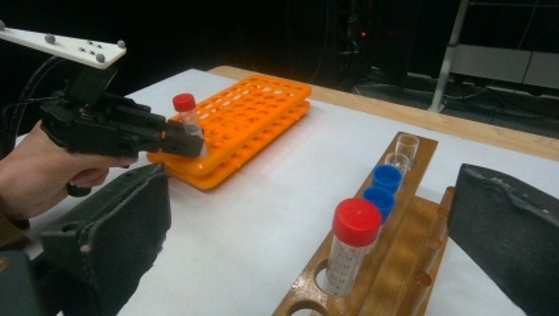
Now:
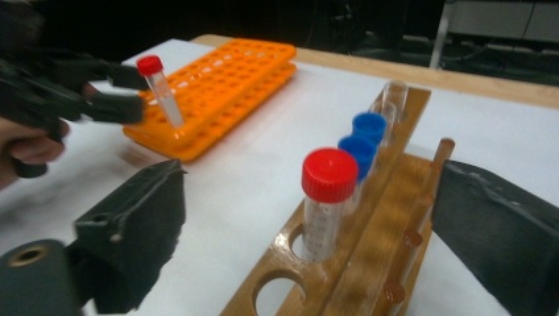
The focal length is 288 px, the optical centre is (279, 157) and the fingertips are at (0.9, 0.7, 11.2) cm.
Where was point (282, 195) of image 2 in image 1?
[297, 228]
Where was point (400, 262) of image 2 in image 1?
[409, 301]
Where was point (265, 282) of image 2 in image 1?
[293, 311]
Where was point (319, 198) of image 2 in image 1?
[349, 242]
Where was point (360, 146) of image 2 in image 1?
[381, 197]
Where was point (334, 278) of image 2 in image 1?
[354, 312]
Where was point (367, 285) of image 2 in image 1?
out of view
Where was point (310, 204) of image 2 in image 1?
[338, 245]
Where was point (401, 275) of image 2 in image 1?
[410, 313]
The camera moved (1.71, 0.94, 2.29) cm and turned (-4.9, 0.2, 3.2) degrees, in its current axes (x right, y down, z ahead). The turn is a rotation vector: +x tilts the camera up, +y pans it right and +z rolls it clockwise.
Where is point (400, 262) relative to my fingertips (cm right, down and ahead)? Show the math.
Match in image 1: (409, 301)
Lens distortion: small, but there's too little parallax to triangulate reliably
Depth by eye ≈ 15.5 cm
Right of the camera = (x - centre x) × depth / focal length = (400 - 279) × 15.5 / 288 = 6.5 cm
Down from the camera = (y - centre y) × depth / focal length = (262 - 157) × 15.5 / 288 = 5.7 cm
Offset = (right, down, depth) - fingertips = (6.5, 5.7, 15.5) - (0.9, 0.7, 11.2) = (5.6, 5.0, 4.3) cm
Between the fingers? no
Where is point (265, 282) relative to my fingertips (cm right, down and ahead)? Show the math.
Match in image 1: (293, 311)
Lens distortion: small
Corrected for the turn = (293, 311) rotated by (4.9, -0.2, -3.2) degrees = (299, 280)
Parallax in x = 299 - 265 = 34 px
Pixels from centre = 299 - 279 = 20 px
Depth = (focal length × move right - pixels from centre × move ahead) / parallax = (288 × 1.71 - 20 × 2.29) / 34 = (492.48 - 45.8) / 34 = 446.68 / 34 = 13.1 cm
Right of the camera = (x - centre x) × depth / focal length = (265 - 279) × 13.1 / 288 = -0.6 cm
Down from the camera = (y - centre y) × depth / focal length = (282 - 157) × 13.1 / 288 = 5.7 cm
Offset = (right, down, depth) - fingertips = (-0.6, 5.7, 13.1) - (0.9, 0.7, 11.2) = (-1.5, 5.0, 1.9) cm
Between the fingers? no
